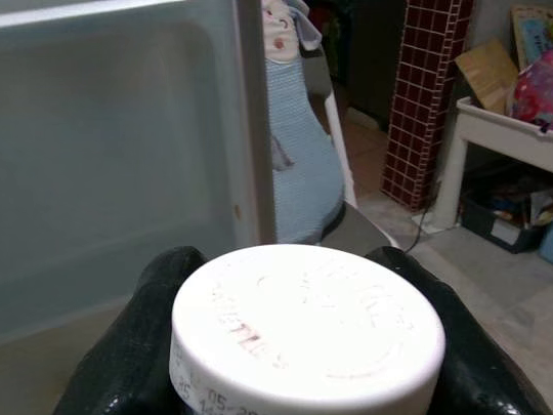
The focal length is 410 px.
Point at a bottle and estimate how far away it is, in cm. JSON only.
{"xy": [307, 354], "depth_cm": 5.6}
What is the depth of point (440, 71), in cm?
112.7
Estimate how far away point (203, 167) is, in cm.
34.2
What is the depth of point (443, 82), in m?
1.143
